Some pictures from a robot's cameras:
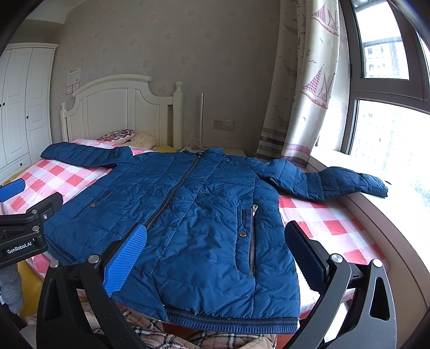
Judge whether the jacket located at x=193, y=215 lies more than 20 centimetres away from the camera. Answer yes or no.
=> Yes.
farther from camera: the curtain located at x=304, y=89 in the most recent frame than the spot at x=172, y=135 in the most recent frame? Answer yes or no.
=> No.
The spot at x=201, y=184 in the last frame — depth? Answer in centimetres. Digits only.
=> 43.3
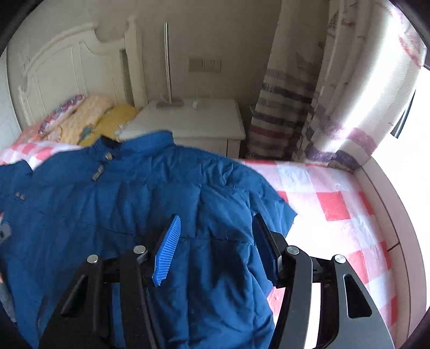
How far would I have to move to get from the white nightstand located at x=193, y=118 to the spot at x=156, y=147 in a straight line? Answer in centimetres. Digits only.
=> 47.2
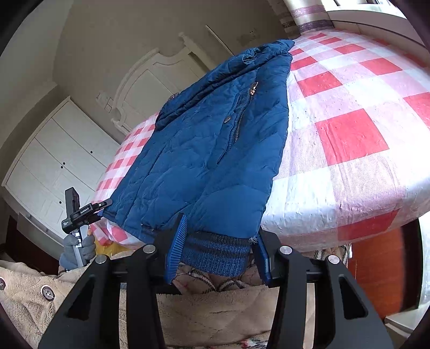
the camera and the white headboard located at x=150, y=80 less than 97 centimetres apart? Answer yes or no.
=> No.
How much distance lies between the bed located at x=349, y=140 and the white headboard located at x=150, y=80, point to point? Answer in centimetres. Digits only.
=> 163.7
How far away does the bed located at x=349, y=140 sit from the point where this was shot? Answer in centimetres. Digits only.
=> 10.1
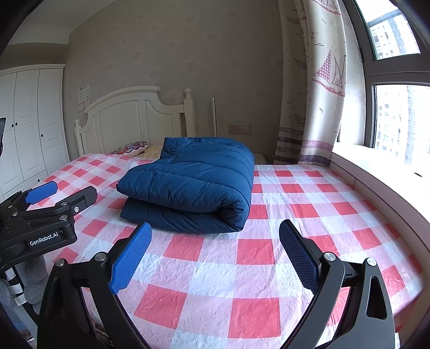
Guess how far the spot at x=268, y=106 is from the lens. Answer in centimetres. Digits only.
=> 113.9
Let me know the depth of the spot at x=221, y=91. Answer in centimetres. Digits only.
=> 115.4
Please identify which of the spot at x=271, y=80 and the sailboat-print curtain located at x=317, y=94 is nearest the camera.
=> sailboat-print curtain located at x=317, y=94
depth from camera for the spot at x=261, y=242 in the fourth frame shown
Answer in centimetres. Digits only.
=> 26.2
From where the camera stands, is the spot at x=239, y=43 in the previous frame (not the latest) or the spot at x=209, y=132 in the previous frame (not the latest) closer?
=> spot at x=209, y=132 in the previous frame (not the latest)
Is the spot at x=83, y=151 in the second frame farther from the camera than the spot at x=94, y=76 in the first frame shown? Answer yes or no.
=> No.
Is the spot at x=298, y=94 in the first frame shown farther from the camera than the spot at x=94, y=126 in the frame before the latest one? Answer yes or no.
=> No.
